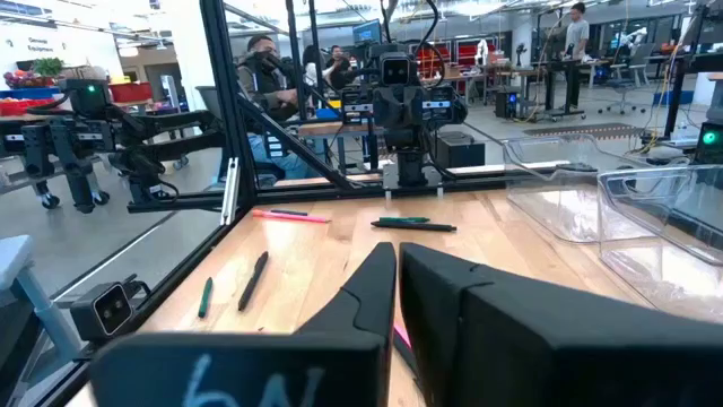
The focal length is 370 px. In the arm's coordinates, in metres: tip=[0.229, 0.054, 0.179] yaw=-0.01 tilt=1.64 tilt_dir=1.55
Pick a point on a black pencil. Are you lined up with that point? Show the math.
Black pencil: pixel (246, 294)
Where the gripper would land if it went straight down: below the picture
Offset right in the picture: about -0.175 m
Offset up in the picture: about 0.308 m
Picture right, in the arm's axes = (cos(yaw), sin(yaw)) = (cos(-0.01), sin(-0.01)) = (1.000, -0.010)
Picture up, in the arm's axes = (-sin(yaw), cos(yaw)) = (0.010, 1.000)
Move = offset right * picture right + offset up * picture up = -0.175 * (1.000, -0.010) + 0.308 * (0.010, 1.000) = (-0.172, 0.310) m
New position = tip + move = (0.229, 0.054) + (-0.172, 0.310) = (0.057, 0.364) m
Distance to move = sqrt((-0.172)^2 + 0.310^2) = 0.355 m
Lined up (within 0.02 m)? 0.355 >= 0.02, so no
